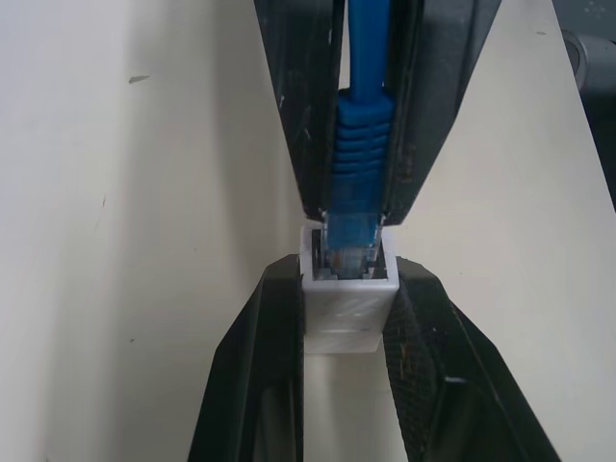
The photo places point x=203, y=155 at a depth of 0.132 meters.
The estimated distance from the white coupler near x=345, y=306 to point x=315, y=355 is 0.030 meters.
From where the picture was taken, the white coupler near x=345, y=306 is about 0.082 meters away.
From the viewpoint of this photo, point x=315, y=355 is 0.105 meters away.
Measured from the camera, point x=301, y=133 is 0.060 meters away.
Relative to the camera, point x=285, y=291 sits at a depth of 0.073 meters.
